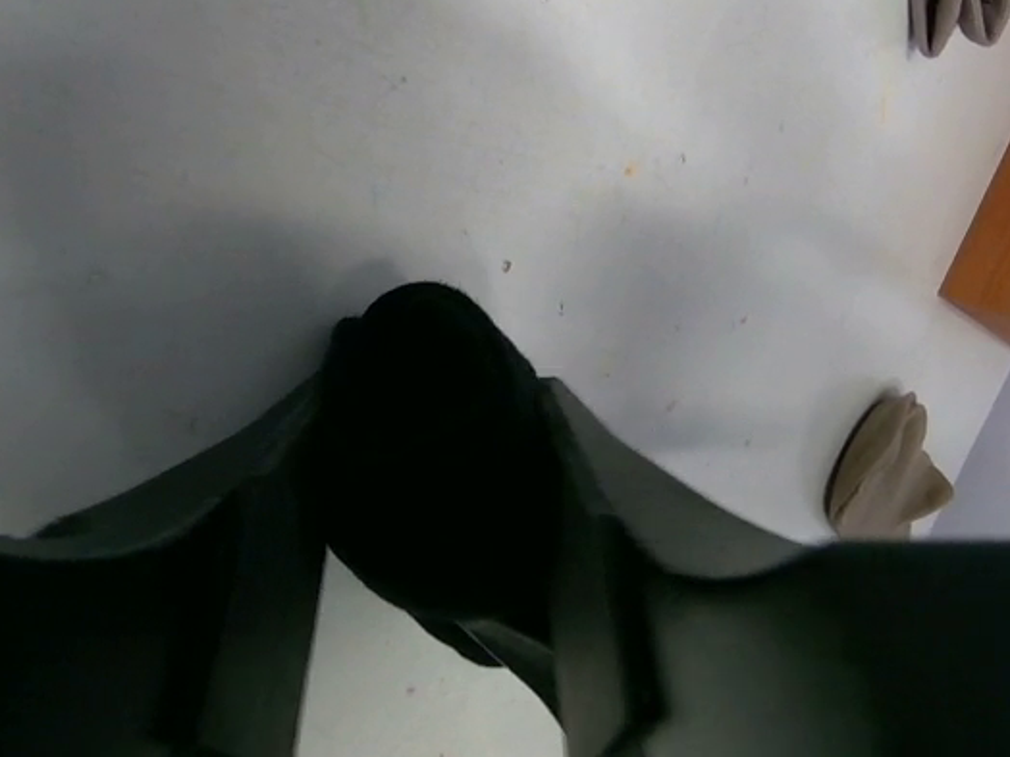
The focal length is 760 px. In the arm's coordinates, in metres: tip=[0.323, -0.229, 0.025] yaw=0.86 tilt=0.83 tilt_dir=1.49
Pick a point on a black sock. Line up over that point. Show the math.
Black sock: at (428, 490)
Where the gripper would land: (389, 360)
Gap right in the image ≈ -0.018 m, ignoring height (the point only appears right of the landing spot because of the viewpoint)
Gap up in the image ≈ -0.004 m
Image right, in the arm's axes = (cos(yaw), sin(yaw)) = (cos(0.86), sin(0.86)) = (0.652, 0.758)
Image up, in the arm's axes = (-sin(yaw), cos(yaw)) = (-0.758, 0.652)
Move = gap right · image right + gap up · image up = -0.018 · (0.652, 0.758) + (-0.004) · (-0.758, 0.652) = (-0.009, -0.016) m
Goal = tip + move = (0.323, -0.229) + (-0.009, -0.016) = (0.314, -0.245) m
Distance to move = √((-0.009)² + (-0.016)²) = 0.018 m
Lined up to begin with (within 0.02 m)? 0.018 < 0.02, so yes
